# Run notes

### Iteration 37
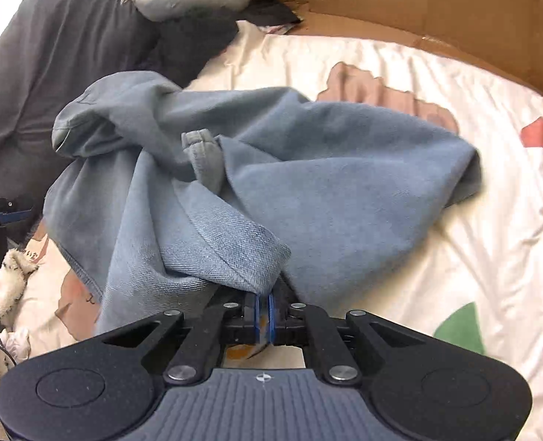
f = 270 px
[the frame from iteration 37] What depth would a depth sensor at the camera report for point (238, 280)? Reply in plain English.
I'd estimate 12.7 cm.

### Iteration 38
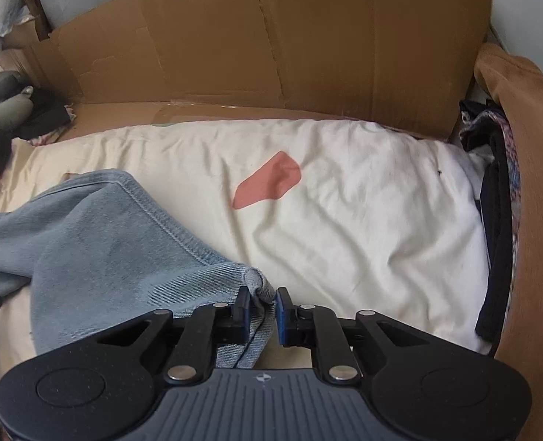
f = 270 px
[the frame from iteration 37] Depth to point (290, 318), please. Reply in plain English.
It's about 9.8 cm away.

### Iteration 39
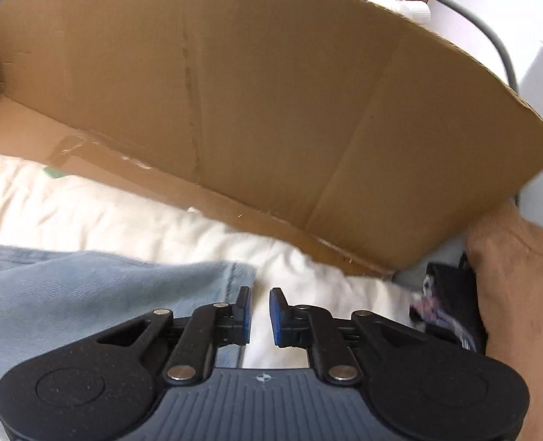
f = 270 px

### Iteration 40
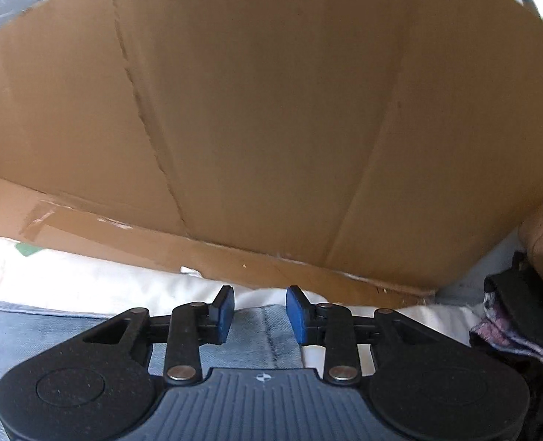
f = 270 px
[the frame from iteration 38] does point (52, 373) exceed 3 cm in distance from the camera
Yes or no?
yes
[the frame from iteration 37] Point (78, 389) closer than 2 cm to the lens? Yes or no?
no

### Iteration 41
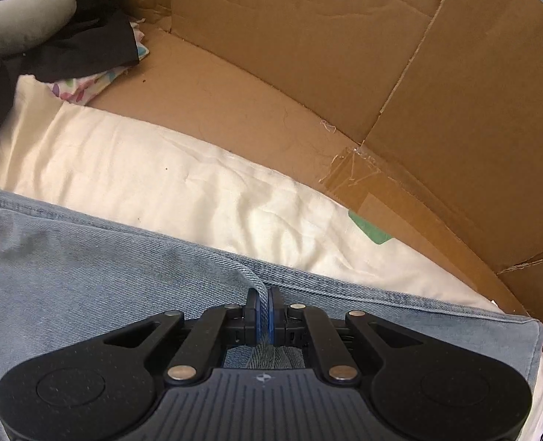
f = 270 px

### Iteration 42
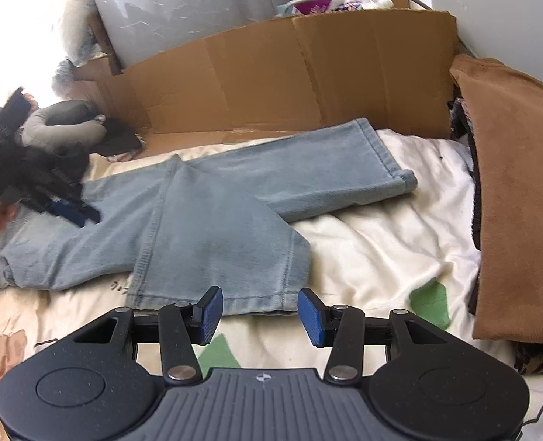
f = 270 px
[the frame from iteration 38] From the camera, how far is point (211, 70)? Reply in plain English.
Estimated at 35.4 cm.
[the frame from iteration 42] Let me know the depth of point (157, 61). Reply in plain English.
Approximately 53.6 cm.
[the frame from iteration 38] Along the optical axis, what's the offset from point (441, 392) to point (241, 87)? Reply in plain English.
Point (241, 87) is farther by 31.8 cm.
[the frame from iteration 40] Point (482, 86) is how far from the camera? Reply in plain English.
7.5 cm or so.
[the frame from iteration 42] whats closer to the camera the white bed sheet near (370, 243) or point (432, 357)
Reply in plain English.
The closer one is point (432, 357).
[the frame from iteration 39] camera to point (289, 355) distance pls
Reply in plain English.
Close to 18.8 cm.
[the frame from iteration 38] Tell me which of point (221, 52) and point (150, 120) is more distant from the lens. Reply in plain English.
I think point (150, 120).
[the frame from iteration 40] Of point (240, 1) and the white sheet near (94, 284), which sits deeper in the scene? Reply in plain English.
It's the white sheet near (94, 284).
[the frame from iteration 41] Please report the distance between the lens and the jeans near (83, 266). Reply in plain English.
The depth is 13.7 cm.
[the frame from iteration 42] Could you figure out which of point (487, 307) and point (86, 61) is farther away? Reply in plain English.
Point (86, 61) is more distant.
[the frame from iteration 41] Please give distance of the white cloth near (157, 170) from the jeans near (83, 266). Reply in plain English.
They're about 9.0 cm apart.
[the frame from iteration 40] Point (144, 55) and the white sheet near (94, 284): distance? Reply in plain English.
That's roughly 16.5 cm.
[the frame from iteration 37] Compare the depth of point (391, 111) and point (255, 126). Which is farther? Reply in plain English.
It's point (255, 126).
